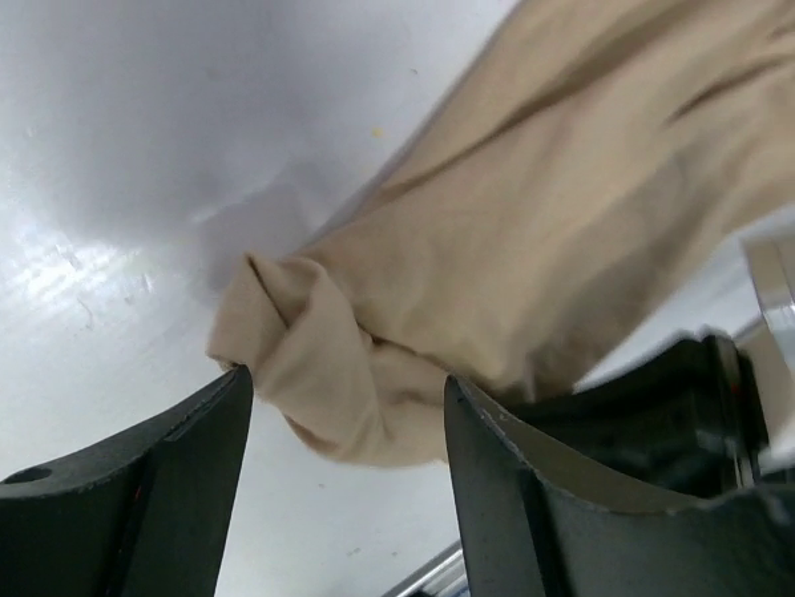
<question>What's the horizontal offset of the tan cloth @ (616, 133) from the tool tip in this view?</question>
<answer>10.4 cm to the right</answer>
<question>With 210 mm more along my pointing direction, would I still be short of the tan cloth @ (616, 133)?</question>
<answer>nope</answer>
